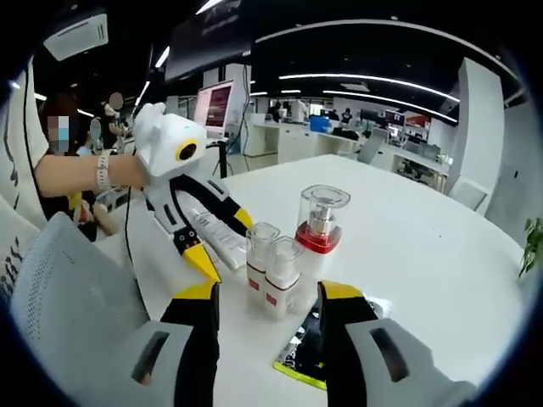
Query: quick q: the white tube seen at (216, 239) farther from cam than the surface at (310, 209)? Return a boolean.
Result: True
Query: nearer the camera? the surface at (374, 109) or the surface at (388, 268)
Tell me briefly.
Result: Looks like the surface at (388, 268).
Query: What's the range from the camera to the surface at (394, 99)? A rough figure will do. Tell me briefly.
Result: About 3.58 metres from the camera.
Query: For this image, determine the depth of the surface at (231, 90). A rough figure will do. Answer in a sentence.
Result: It's 0.56 metres away.
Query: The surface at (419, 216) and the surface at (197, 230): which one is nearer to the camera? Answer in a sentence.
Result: That's the surface at (197, 230).
